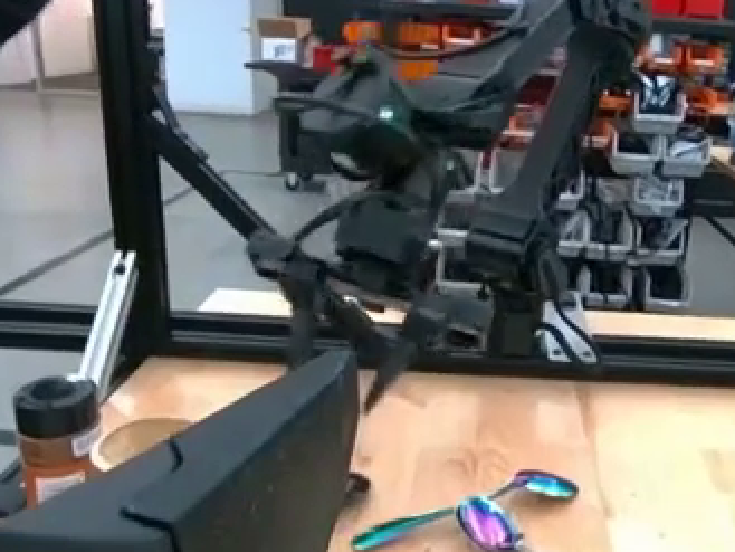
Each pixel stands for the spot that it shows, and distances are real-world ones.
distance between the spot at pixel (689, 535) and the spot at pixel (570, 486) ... 91 mm
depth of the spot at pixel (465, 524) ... 486 mm
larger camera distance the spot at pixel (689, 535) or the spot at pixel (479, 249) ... the spot at pixel (479, 249)
